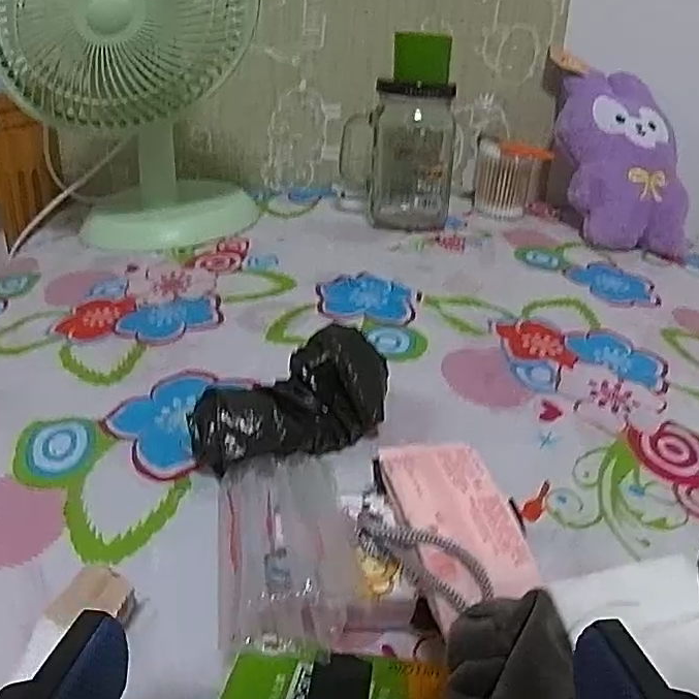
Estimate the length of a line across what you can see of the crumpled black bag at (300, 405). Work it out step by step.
Actual size ≈ 10.1 cm
Endpoints: (196, 460), (386, 361)
Size in pixels = √((386 - 196)² + (460 - 361)²) = 214 px
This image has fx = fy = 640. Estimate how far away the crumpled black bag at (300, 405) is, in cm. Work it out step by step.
Distance = focal length × actual size / size in pixels = 640 × 10.1 / 214 = 30.2 cm
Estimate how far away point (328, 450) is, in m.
0.298
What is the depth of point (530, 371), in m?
0.368
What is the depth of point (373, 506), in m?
0.235
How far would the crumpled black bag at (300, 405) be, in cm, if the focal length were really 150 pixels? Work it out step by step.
Distance = focal length × actual size / size in pixels = 150 × 10.1 / 214 = 7.1 cm
